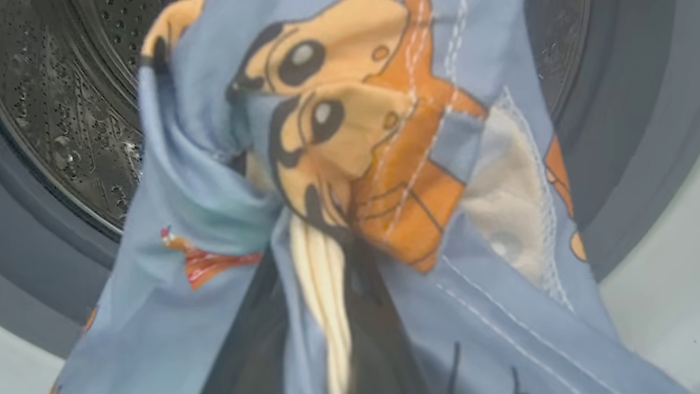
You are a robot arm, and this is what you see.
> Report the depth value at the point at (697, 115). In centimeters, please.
approximately 17 cm
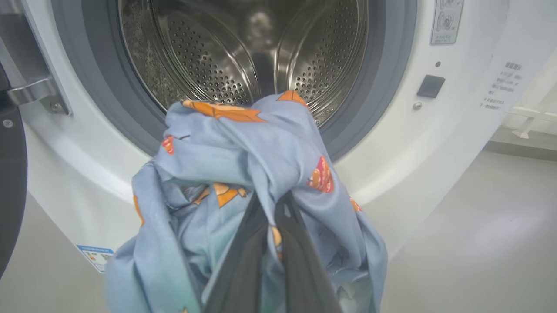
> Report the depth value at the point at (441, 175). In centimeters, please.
approximately 26 cm
